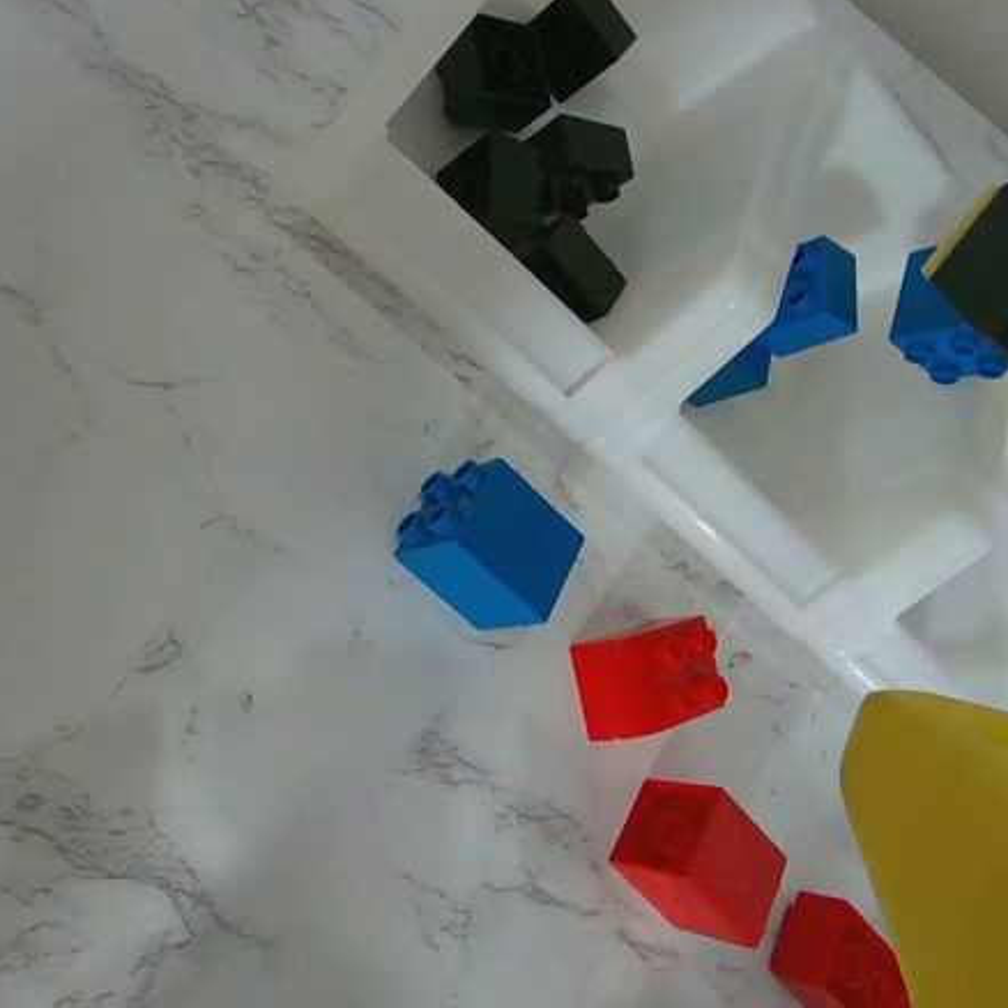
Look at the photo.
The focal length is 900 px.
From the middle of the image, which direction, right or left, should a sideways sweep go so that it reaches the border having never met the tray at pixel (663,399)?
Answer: Left.
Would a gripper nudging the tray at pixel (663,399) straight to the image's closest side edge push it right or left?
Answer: Right.
